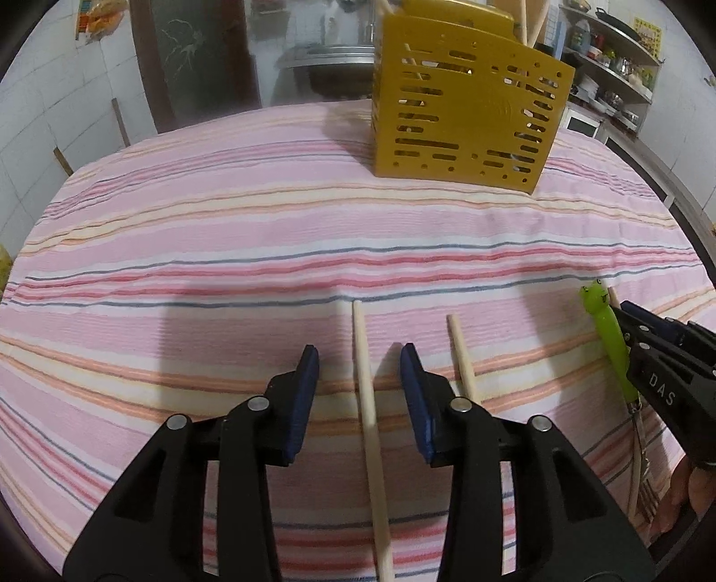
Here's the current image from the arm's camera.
i need the depth for the cloth at (224, 233)
(Unit: millimeters)
about 163 millimeters
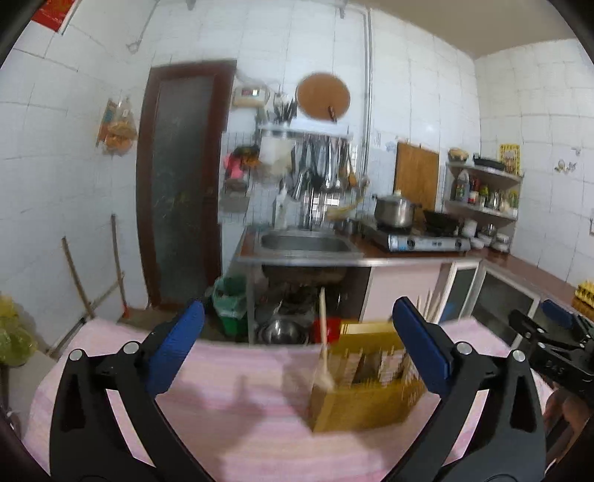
i need the depth for the yellow slotted holder at (366, 375)
(Unit: millimeters)
about 281 millimeters
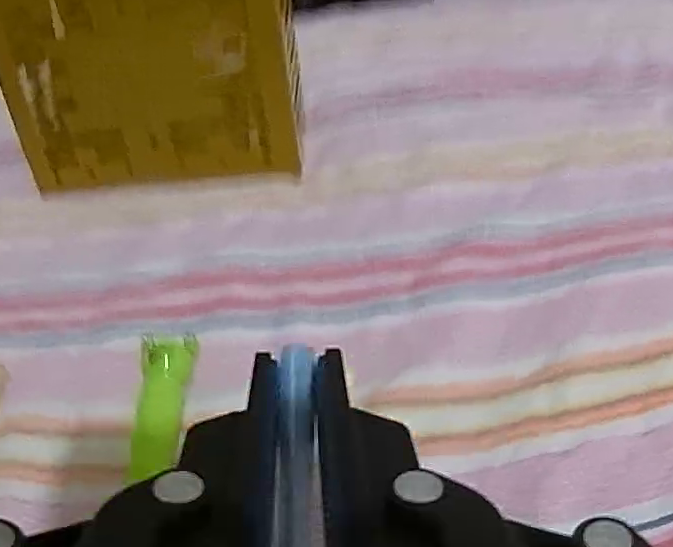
i need the depth for the surface at (234, 531)
(Unit: millimeters)
about 73 millimeters
